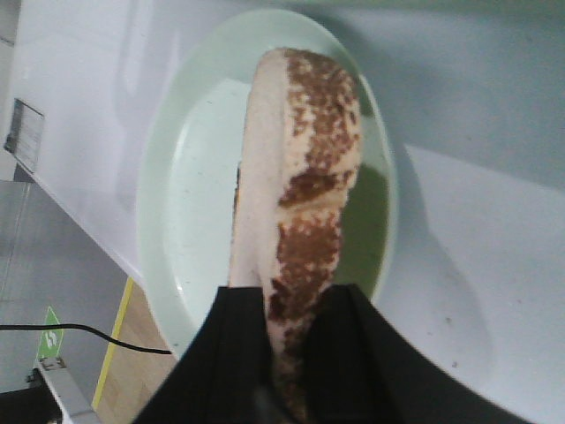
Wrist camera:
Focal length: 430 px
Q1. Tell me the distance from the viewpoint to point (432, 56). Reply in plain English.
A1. Roughly 16.7 cm from the viewpoint.

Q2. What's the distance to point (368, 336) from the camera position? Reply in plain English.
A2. It's 10.0 cm away.

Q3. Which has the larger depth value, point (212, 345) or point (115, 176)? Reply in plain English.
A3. The more distant is point (115, 176).

